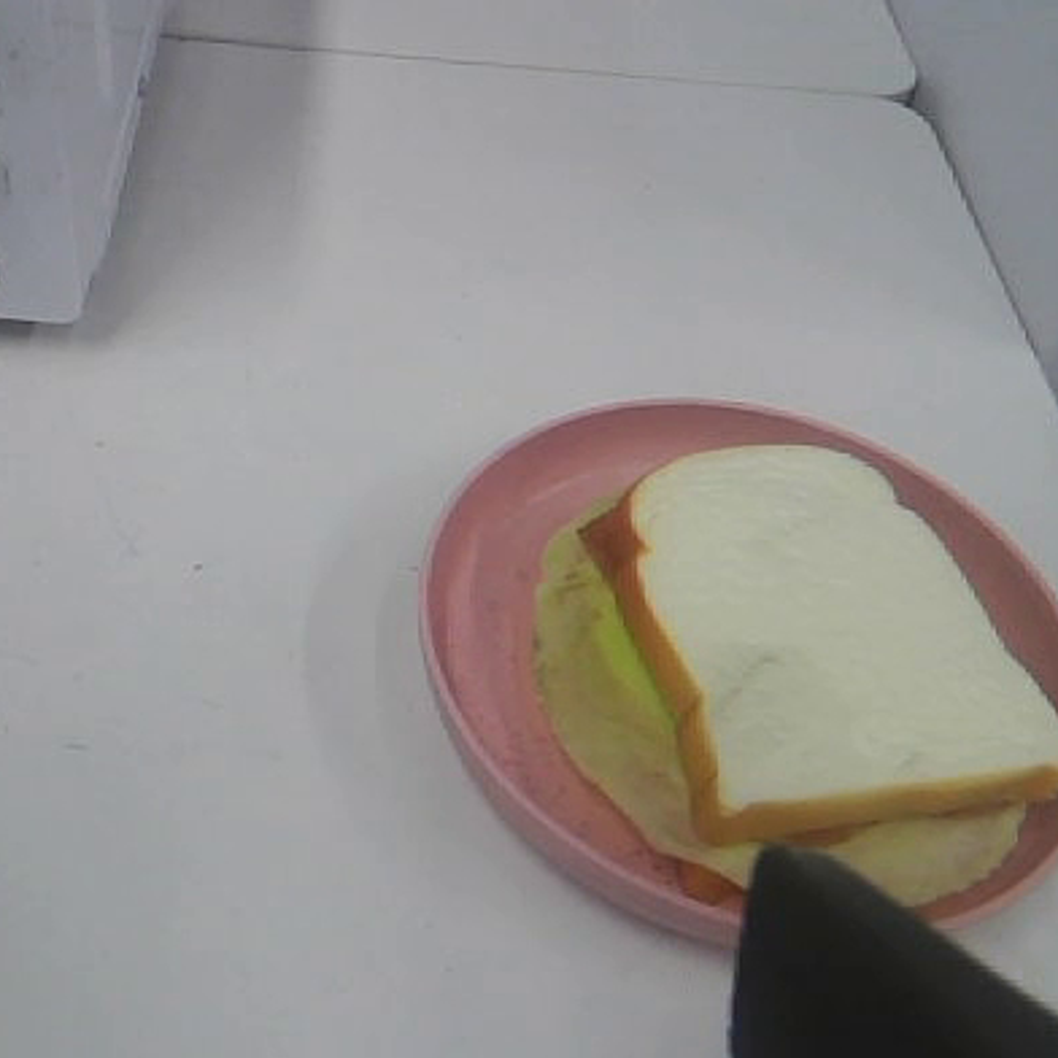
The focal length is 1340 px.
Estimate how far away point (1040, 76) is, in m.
0.58
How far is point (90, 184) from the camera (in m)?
0.50
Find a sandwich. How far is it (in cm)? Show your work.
Pixel: (770, 662)
Endpoints: (640, 481), (927, 903)
Size in pixels = √((927 − 640)² + (903 − 481)²) = 510 px
Actual size ≈ 14.9 cm
Distance from the camera = focal length × actual size / size in pixels = 1340 × 14.9 / 510 = 39.1 cm
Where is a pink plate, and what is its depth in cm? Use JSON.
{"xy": [578, 460], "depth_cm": 47.9}
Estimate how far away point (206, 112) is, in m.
0.64
